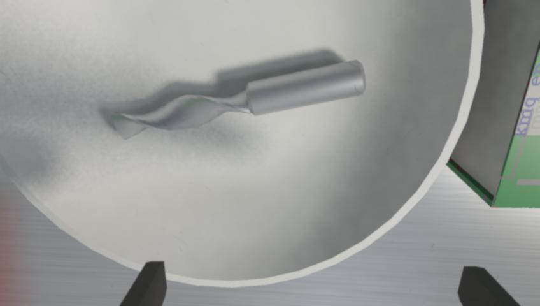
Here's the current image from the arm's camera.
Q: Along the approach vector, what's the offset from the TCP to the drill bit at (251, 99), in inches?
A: 1.7
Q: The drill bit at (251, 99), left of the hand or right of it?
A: left
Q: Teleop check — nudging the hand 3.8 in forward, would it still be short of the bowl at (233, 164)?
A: no
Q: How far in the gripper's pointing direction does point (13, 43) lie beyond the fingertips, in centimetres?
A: 4.3
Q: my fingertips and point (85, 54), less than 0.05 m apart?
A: no
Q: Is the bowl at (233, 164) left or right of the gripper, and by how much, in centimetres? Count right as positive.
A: -2.6
